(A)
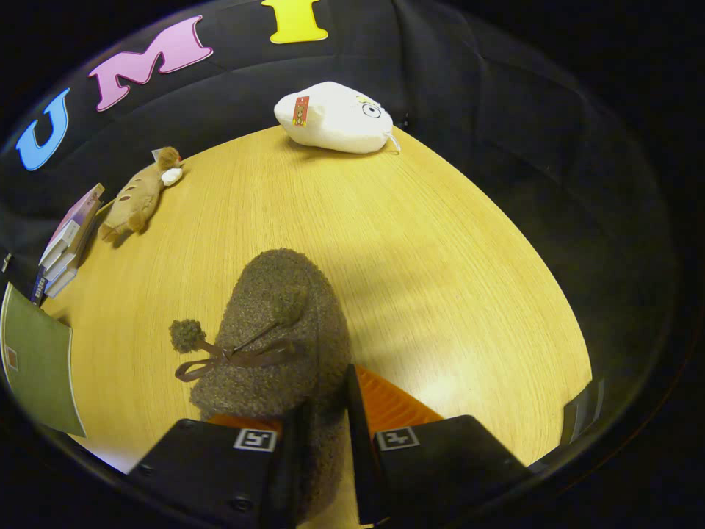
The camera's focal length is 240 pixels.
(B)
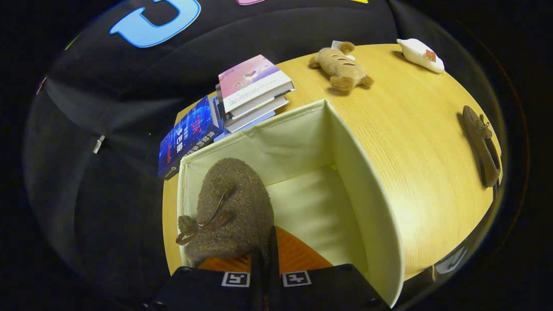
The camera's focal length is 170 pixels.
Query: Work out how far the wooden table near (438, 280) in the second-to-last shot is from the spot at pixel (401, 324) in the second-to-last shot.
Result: 2.2 inches
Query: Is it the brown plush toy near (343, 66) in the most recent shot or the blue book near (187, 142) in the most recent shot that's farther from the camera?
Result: the blue book
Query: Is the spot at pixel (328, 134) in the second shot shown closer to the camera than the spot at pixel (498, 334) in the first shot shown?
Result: no
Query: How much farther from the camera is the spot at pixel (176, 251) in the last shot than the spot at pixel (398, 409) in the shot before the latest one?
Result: 8.4 inches
